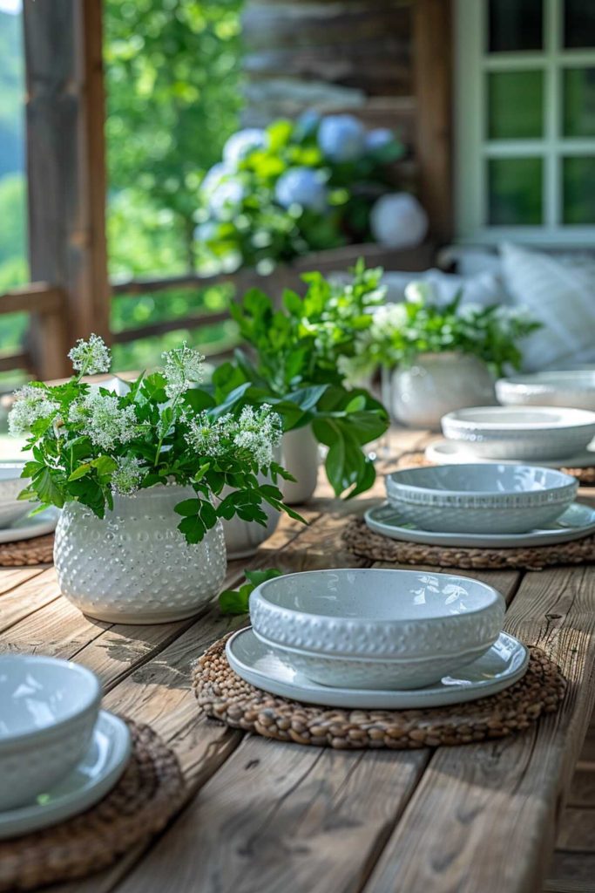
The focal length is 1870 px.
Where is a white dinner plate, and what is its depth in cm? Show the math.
Location: (375, 699)
Edge pixels: (231, 667), (520, 678)
Apparent size = √((520 − 231)² + (678 − 667)²) = 289 px
Real size ≈ 25.9 cm
Depth = focal length × real size ÷ apparent size = 1870 × 25.9 ÷ 289 = 167.6 cm
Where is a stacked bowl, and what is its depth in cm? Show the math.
Location: (375, 625)
Edge pixels: (253, 623), (501, 628)
Apparent size = √((501 − 253)² + (628 − 623)²) = 248 px
Real size ≈ 21.7 cm
Depth = focal length × real size ÷ apparent size = 1870 × 21.7 ÷ 248 = 163.6 cm
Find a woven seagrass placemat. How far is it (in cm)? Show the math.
Location: (375, 724)
Edge pixels: (200, 708), (551, 711)
Apparent size = √((551 − 200)² + (711 − 708)²) = 351 px
Real size ≈ 30.4 cm
Depth = focal length × real size ÷ apparent size = 1870 × 30.4 ÷ 351 = 162.0 cm
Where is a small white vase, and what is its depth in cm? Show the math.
Location: (138, 560)
Edge pixels: (53, 551), (225, 567)
Apparent size = √((225 − 53)² + (567 − 551)²) = 173 px
Real size ≈ 17.5 cm
Depth = focal length × real size ÷ apparent size = 1870 × 17.5 ÷ 173 = 189.2 cm
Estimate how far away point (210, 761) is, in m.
1.566
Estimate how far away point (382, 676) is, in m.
1.624
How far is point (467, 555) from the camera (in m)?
2.170
